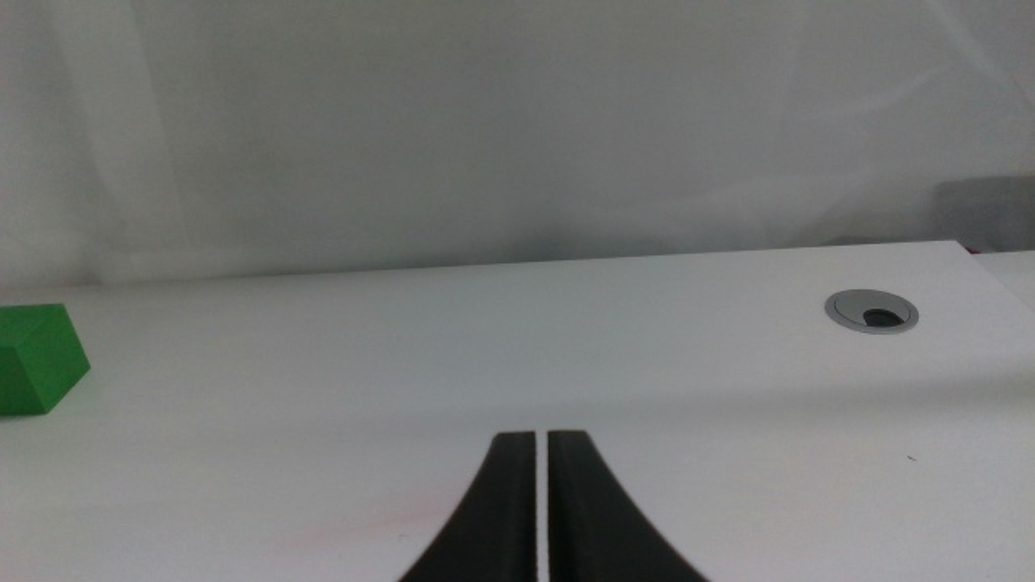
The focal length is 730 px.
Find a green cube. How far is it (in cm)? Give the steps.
Location: (34, 359)
Edge pixels: (45, 304), (45, 413)
Apparent size = 413 - 304 = 109 px
Physical size: about 6.7 cm
Distance from the camera = focal length * physical size / apparent size = 730 * 6.7 / 109 = 44.9 cm
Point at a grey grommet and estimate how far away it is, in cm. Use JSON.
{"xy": [869, 311], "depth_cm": 48.4}
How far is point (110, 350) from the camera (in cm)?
51.1
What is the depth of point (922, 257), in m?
0.549
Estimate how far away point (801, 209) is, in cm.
60.0
